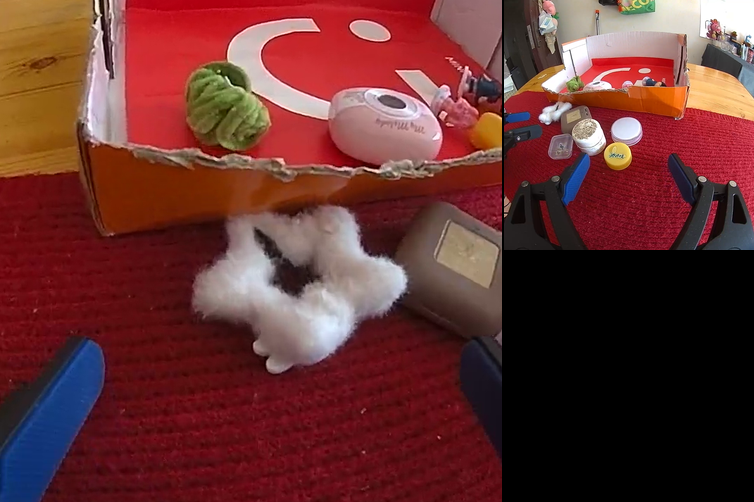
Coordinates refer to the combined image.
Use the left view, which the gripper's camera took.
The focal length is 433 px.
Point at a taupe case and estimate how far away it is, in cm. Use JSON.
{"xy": [458, 265], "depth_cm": 14.0}
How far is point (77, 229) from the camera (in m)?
0.148
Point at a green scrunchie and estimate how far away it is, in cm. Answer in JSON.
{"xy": [224, 107], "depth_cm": 16.1}
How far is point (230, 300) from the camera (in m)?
0.123
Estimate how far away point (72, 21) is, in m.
0.272
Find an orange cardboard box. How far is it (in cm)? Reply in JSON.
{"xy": [167, 194], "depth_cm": 13.3}
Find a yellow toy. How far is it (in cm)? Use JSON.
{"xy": [488, 130], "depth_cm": 20.1}
